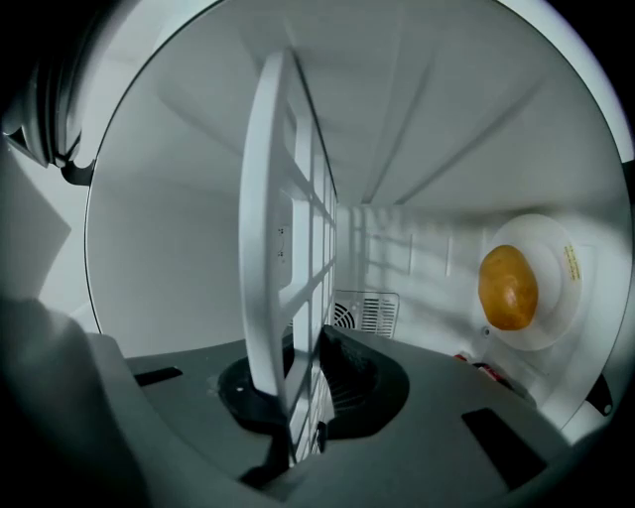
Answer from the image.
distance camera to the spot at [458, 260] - 23 cm
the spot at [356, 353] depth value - 7 cm
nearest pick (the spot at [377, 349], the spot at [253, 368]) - the spot at [253, 368]
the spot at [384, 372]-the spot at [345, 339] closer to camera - the spot at [384, 372]
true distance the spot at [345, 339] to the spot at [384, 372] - 3 cm
